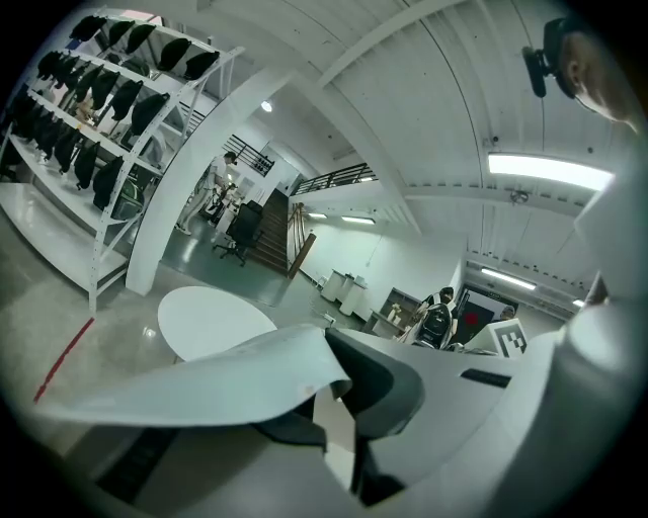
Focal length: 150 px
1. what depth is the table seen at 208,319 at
0.47m.
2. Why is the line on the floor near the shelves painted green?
The line on the floor near the shelves is actually red, not green.
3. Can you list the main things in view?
I can see white shelves holding dark items, a round white table top, an office chair, a staircase with a railing, ceiling lights, a red line on the floor and some people.
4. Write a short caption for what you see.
A wide, tilted view of a bright indoor workspace with white shelving, a staircase and a high white ceiling.
